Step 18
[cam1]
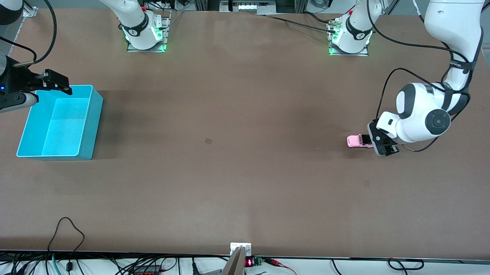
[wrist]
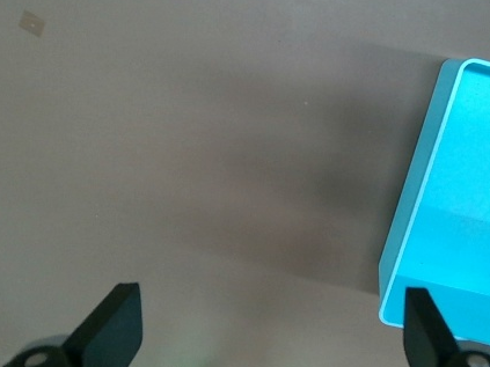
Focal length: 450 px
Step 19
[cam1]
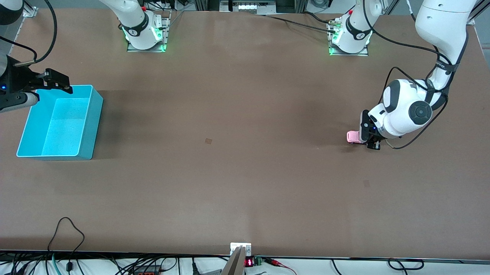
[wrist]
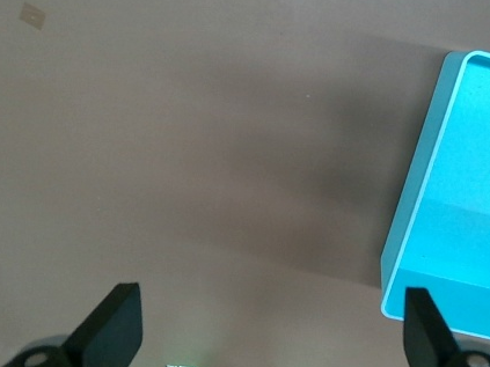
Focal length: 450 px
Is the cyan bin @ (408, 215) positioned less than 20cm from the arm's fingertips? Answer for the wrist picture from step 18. no
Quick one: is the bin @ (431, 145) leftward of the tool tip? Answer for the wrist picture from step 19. no
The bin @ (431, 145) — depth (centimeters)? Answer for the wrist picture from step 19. Close to 48.0cm.
